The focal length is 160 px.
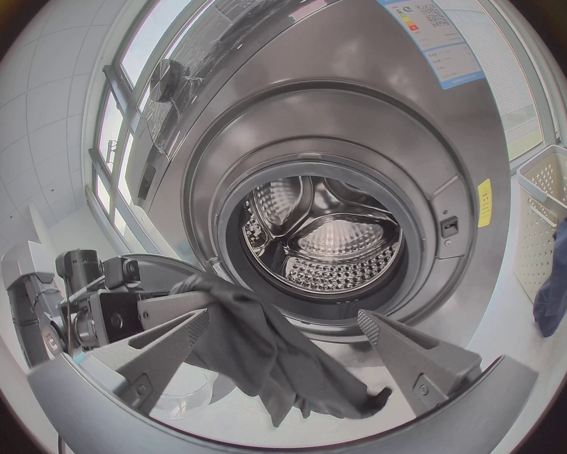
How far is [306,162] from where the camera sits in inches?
5.98

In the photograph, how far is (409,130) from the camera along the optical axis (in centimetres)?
10.6

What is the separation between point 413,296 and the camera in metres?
0.19

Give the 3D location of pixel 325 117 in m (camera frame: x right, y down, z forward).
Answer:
(0.039, -0.101, 0.128)

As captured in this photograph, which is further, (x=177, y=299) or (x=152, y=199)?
(x=152, y=199)

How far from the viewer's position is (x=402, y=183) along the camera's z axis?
0.14 meters

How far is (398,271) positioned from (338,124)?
24.3cm

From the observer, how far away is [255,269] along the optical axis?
0.36 metres

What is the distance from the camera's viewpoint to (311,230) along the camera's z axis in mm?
544

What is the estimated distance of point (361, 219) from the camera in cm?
46.4

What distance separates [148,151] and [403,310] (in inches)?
19.43

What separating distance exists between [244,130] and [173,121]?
10.5 centimetres

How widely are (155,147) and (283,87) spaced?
0.20 metres

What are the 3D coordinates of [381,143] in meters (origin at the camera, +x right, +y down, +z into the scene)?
(0.091, -0.077, 0.124)

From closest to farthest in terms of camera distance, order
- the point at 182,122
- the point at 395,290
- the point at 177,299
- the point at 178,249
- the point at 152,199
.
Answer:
the point at 177,299
the point at 182,122
the point at 395,290
the point at 152,199
the point at 178,249

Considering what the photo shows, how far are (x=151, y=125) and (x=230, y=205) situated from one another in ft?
0.60

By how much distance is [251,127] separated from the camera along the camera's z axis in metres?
0.15

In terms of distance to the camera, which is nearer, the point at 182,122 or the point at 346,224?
the point at 182,122

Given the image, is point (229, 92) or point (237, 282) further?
point (237, 282)

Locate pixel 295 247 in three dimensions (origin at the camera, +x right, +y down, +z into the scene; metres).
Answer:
(0.046, 0.076, 0.603)

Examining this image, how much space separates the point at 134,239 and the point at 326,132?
10.143ft

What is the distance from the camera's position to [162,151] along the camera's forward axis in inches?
7.50

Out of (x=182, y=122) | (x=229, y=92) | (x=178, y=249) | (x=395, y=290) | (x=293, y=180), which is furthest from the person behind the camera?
(x=293, y=180)
